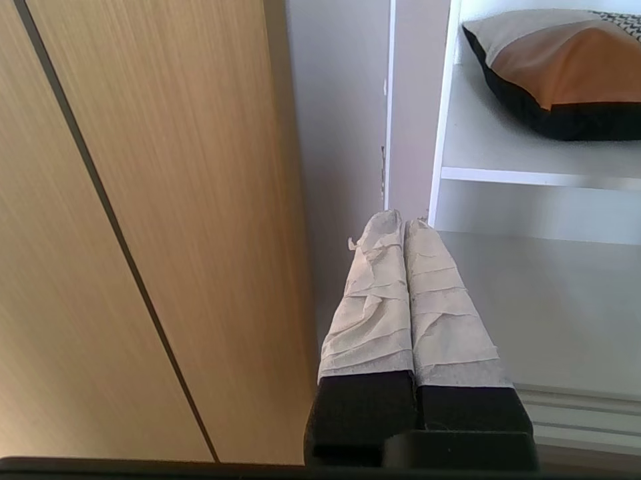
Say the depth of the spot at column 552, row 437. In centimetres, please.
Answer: 75.0 centimetres
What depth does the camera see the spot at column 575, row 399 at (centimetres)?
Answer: 79.6 centimetres
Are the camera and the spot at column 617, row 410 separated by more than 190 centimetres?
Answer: No
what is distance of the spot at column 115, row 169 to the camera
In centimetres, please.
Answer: 34.2 centimetres
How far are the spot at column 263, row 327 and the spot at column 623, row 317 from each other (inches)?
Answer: 35.7 inches
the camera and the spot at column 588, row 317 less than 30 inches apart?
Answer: No
